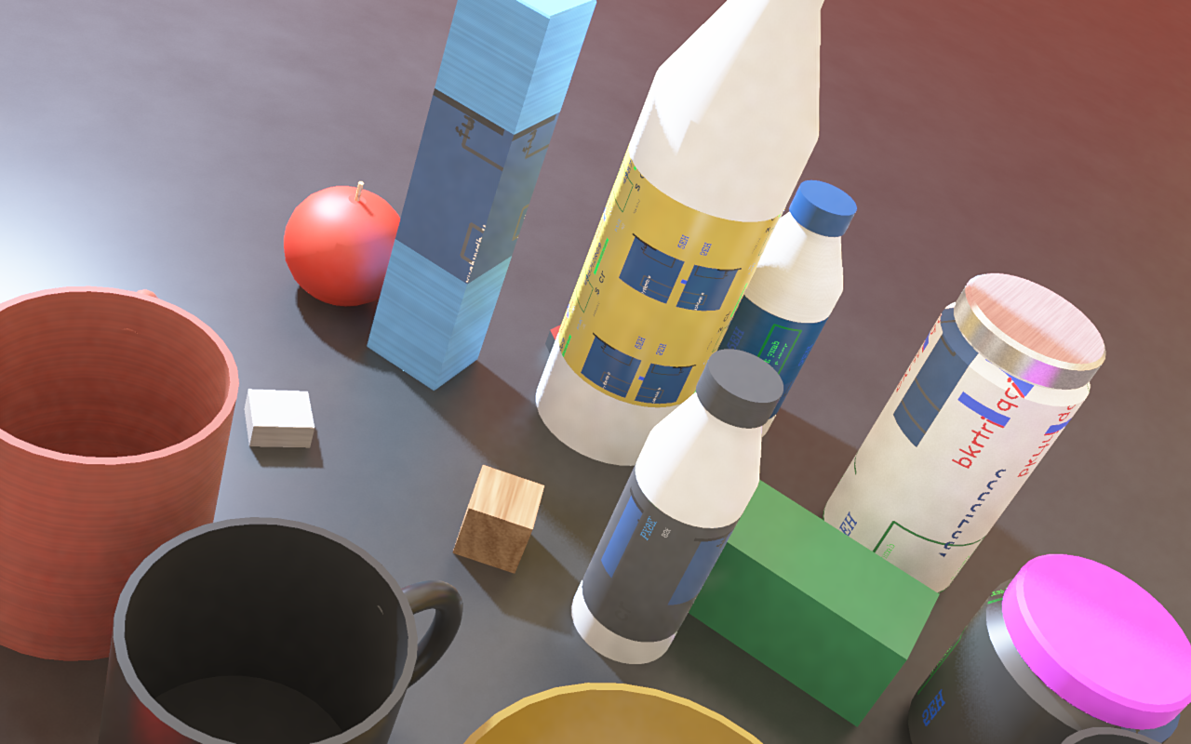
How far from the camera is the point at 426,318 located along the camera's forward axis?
1.994 ft

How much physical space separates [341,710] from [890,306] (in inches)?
20.14

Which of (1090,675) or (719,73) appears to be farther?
(719,73)

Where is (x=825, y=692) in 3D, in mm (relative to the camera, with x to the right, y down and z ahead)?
(100, 139, 544)

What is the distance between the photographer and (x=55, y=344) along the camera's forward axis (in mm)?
461

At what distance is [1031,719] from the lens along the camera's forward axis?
0.483 m

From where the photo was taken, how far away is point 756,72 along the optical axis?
0.510 m

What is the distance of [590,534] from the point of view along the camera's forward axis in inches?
22.97

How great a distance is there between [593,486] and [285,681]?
0.636ft

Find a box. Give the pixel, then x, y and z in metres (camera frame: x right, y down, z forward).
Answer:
(475,179), at (-0.054, -0.086, 0.558)

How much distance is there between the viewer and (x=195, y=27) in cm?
83.5

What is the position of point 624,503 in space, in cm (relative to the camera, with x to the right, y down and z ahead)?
(1.2, 5.2, 49.9)

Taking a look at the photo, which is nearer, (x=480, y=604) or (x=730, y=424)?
(x=730, y=424)

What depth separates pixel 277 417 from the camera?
0.559m

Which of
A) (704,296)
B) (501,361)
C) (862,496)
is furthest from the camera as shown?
(501,361)

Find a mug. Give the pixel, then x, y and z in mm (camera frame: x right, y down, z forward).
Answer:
(267,640), at (-118, 97, 451)

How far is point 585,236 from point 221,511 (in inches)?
13.17

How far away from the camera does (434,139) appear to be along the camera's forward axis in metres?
0.560

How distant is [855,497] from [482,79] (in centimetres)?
26.5
